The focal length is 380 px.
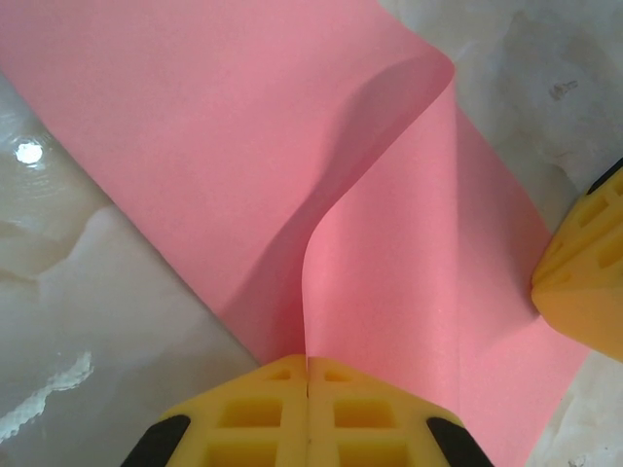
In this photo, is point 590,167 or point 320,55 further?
point 590,167

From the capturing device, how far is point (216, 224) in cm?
9.2

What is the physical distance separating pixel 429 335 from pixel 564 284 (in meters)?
0.039

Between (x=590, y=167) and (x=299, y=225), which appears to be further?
(x=590, y=167)

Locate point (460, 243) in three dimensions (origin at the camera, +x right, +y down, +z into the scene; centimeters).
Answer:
(4.6, 0.2, 11.4)

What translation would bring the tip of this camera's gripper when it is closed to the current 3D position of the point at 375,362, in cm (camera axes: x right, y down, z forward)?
(1.7, -0.1, 0.6)

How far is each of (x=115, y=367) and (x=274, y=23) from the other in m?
0.094

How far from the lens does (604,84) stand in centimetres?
14.3

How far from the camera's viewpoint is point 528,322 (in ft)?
0.390

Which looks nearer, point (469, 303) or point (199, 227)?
point (199, 227)

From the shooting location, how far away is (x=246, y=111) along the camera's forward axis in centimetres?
9.7

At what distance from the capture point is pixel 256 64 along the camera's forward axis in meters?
0.100

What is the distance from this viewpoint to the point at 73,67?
0.087 m

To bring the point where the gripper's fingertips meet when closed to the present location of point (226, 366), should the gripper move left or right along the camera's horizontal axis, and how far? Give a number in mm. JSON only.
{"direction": "left", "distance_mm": 20}

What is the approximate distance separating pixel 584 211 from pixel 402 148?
0.061 m

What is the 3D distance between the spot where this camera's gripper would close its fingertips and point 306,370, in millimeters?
12

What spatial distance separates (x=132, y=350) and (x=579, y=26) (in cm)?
18.4

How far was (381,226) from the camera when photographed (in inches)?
4.11

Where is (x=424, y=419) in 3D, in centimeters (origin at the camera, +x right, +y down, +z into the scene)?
(2.0, 3.1, 6.3)

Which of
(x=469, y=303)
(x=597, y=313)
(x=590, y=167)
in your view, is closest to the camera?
(x=597, y=313)

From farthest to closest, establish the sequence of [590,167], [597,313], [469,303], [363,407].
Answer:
[590,167] > [469,303] > [597,313] > [363,407]

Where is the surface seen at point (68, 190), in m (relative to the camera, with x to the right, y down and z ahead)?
(-0.053, -0.010, 0.085)

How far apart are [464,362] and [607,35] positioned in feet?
0.452

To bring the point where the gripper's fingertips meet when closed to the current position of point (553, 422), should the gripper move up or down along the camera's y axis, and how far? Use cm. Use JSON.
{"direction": "down", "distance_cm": 2.4}

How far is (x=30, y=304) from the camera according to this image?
0.264ft

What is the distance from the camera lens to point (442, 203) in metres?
0.110
